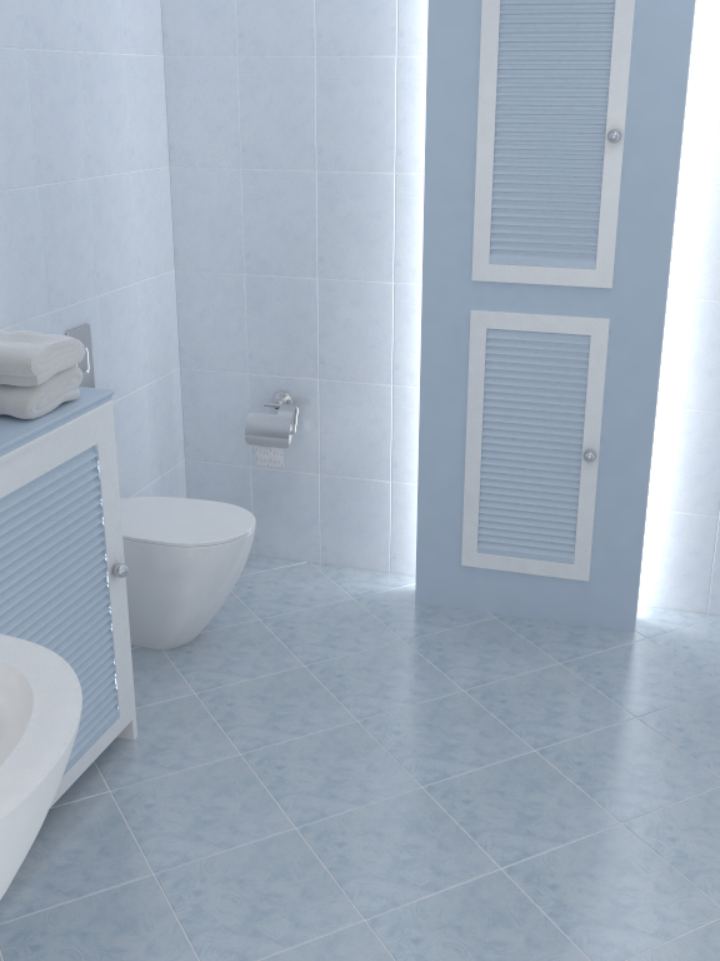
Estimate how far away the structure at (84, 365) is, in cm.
318.0
